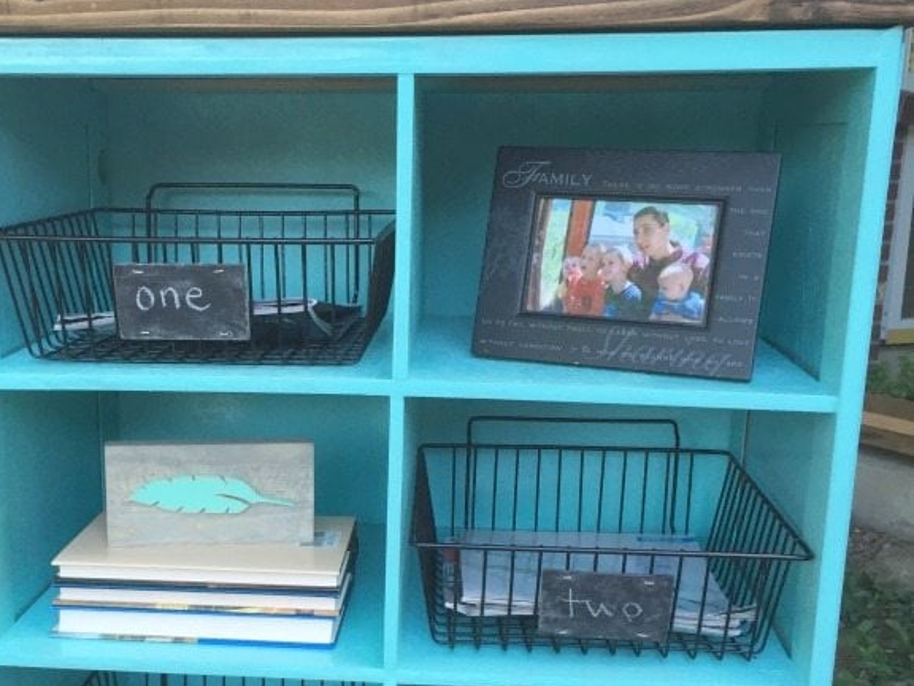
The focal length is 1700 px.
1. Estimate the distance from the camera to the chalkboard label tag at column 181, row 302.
1.22 metres
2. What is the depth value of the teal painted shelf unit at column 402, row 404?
1.18 metres
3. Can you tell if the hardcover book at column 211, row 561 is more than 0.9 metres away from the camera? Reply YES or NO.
YES
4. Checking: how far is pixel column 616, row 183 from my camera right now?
1.26 metres
